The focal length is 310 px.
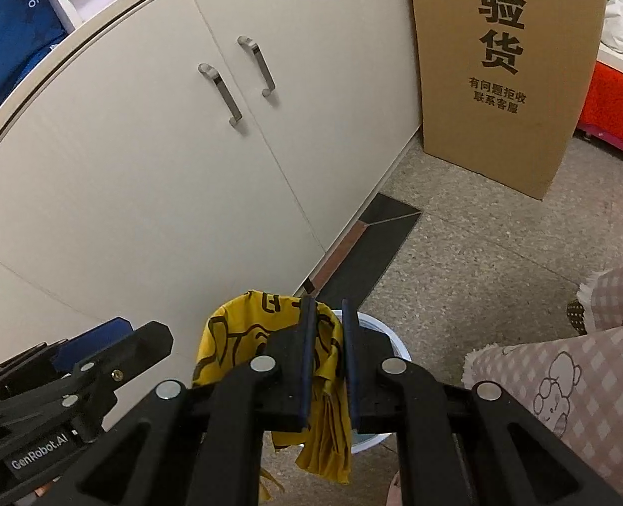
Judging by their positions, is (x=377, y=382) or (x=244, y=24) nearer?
(x=377, y=382)

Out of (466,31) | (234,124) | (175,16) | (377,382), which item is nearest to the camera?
(377,382)

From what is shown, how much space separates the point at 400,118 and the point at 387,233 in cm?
33.1

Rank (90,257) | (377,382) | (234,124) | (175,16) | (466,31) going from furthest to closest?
(466,31) → (234,124) → (90,257) → (175,16) → (377,382)

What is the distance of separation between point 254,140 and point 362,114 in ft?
0.994

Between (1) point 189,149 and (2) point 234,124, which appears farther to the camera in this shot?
(2) point 234,124

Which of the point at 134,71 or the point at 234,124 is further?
the point at 234,124

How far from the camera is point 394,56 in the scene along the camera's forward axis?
23.86 inches

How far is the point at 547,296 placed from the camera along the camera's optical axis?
61.7 centimetres

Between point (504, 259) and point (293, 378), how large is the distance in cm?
81.0

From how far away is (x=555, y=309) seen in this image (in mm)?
594

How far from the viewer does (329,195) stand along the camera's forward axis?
0.681m

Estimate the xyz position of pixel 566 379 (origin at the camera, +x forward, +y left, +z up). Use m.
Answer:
(0.168, -0.201, -0.108)

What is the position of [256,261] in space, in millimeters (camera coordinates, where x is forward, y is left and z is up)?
(588, 105, -17)

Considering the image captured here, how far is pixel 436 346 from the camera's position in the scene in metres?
0.667

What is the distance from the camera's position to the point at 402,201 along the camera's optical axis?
0.879 m

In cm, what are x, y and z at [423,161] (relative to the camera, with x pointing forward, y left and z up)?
(92.0, -36.2, 29.2)

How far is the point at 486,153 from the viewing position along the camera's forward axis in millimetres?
755

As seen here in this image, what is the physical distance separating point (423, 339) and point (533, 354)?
45.8cm

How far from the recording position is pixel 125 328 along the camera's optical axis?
0.166 meters

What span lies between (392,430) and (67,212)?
1.215 ft

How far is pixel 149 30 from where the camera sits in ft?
0.774

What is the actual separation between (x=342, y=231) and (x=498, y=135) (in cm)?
51.7
